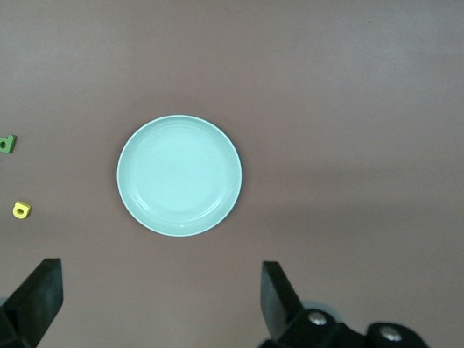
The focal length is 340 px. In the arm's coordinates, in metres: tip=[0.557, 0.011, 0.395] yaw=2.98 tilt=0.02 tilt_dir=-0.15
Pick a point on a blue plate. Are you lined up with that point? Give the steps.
Blue plate: at (179, 165)
Spot straight below the gripper: (182, 153)
Error right in the image ~ -0.004 m
Error up in the image ~ -0.019 m
Image right, in the arm's axes = (cos(yaw), sin(yaw)) = (cos(2.98), sin(2.98)) = (-0.987, 0.161)
Image up, in the arm's axes = (-sin(yaw), cos(yaw)) = (-0.161, -0.987)
Move = error right * image right + error up * image up = -0.004 * (-0.987, 0.161) + (-0.019) * (-0.161, -0.987) = (0.007, 0.018) m
Target = tip + move = (0.557, 0.011) + (0.007, 0.018) = (0.564, 0.029) m
Distance to move = sqrt(0.007**2 + 0.018**2) = 0.019 m
Lined up (within 0.02 m)? 0.019 < 0.02, so yes
